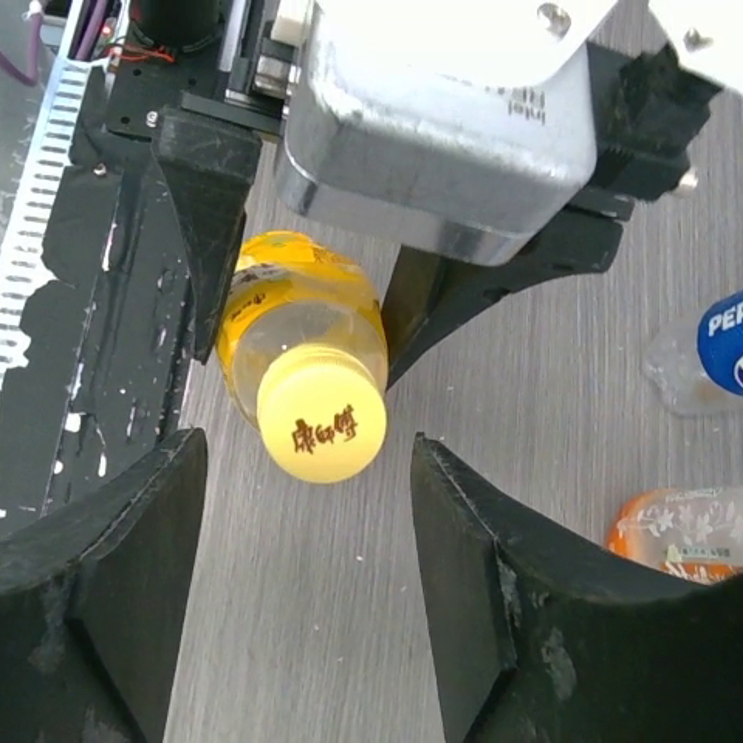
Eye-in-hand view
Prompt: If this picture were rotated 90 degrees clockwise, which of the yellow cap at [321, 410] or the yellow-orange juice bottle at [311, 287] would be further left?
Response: The yellow cap.

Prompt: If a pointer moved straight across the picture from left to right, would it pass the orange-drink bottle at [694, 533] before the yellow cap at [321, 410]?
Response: No.

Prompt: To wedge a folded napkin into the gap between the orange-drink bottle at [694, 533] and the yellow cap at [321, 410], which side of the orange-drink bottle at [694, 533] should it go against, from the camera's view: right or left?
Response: Left.

